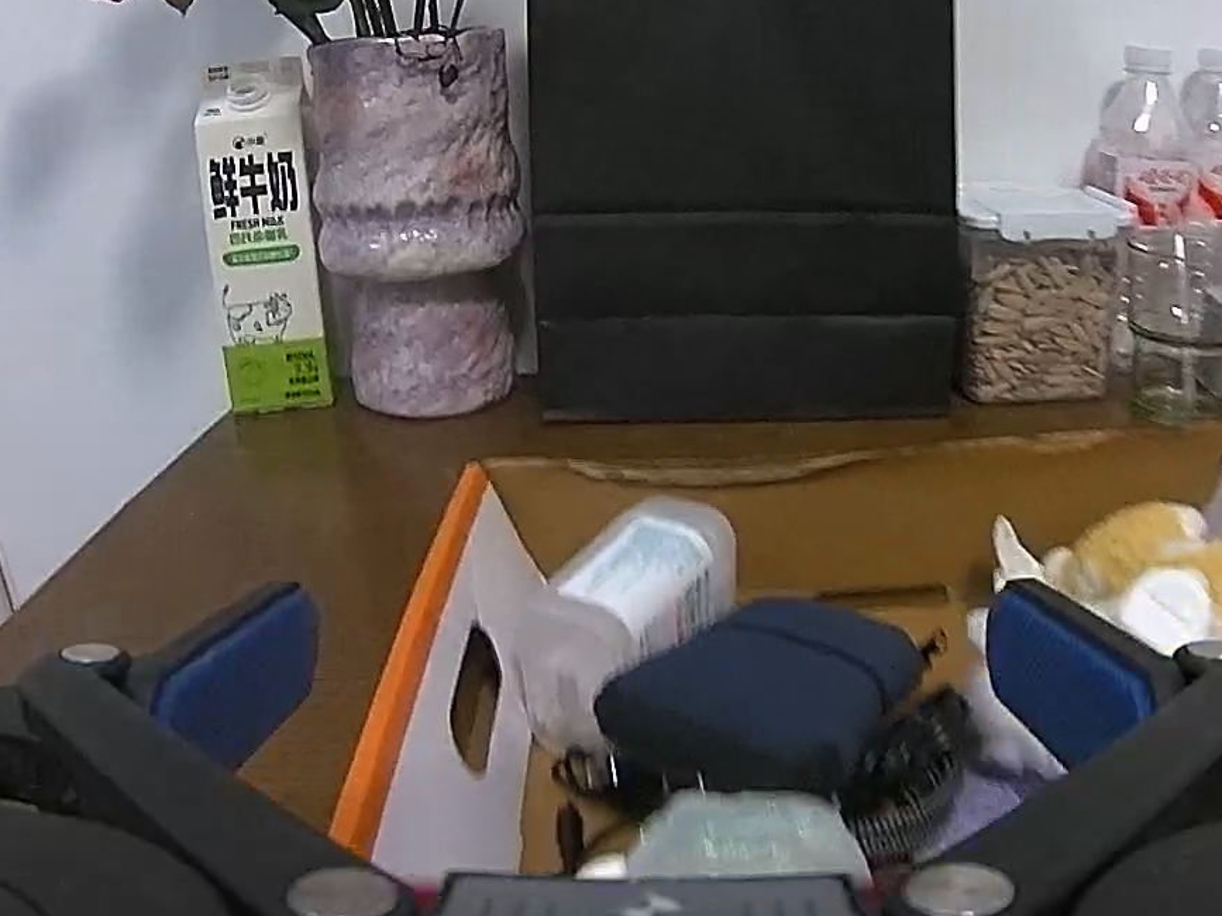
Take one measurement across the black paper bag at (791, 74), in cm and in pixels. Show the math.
Real size: about 24.8 cm
Endpoints: (531, 81), (953, 71)
Size in the image = sqrt((953 - 531)^2 + (81 - 71)^2) = 422 px
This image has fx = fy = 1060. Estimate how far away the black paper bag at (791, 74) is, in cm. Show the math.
Depth = focal length * real size / size in the image = 1060 * 24.8 / 422 = 62.3 cm
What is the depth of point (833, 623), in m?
0.338
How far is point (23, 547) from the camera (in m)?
0.857
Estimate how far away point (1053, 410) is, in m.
0.630
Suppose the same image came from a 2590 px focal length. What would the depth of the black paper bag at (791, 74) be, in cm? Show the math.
Depth = focal length * real size / size in the image = 2590 * 24.8 / 422 = 152.2 cm
